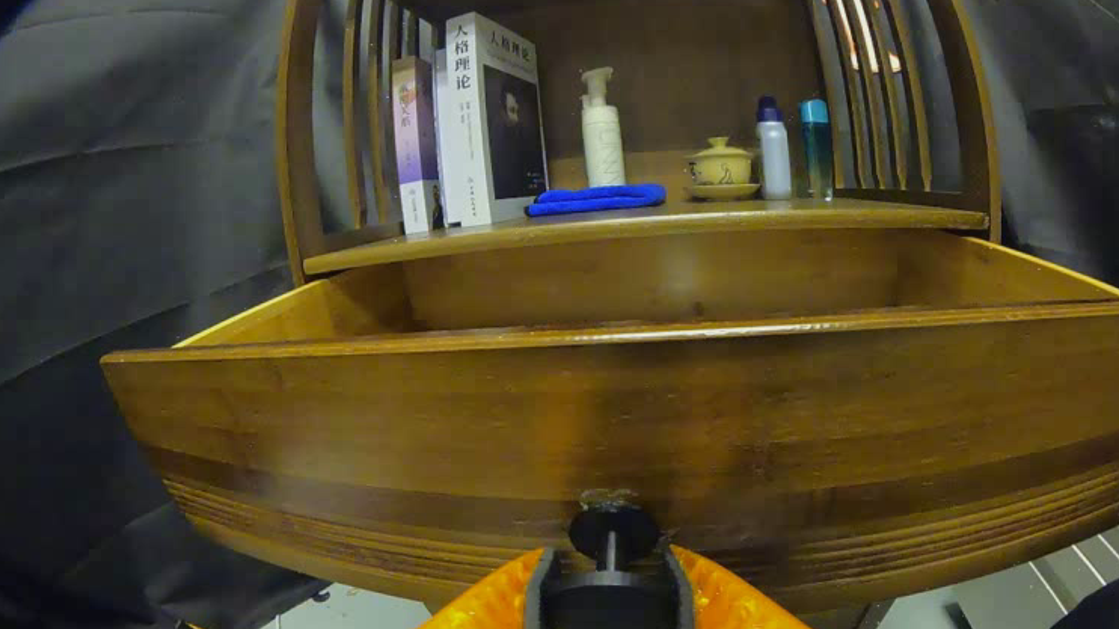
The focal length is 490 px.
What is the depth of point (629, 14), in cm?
53.0
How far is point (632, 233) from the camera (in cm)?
30.6
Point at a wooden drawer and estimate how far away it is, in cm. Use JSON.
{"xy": [656, 439], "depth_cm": 14.2}
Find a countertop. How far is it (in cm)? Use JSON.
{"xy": [822, 216], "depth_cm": 28.9}
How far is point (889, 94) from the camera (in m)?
0.370
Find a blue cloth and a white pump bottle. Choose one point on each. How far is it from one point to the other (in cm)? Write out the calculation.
Blue cloth: at (596, 199), depth ≈ 49.1 cm
White pump bottle: at (602, 131), depth ≈ 50.5 cm
Gap in the image plane ≈ 10.3 cm
Depth gap = 50.5 − 49.1 = 1.4 cm
Straight-line distance = √(gap in the image plane² + depth gap²) = √(10.3² + 1.4²) = 10.4 cm
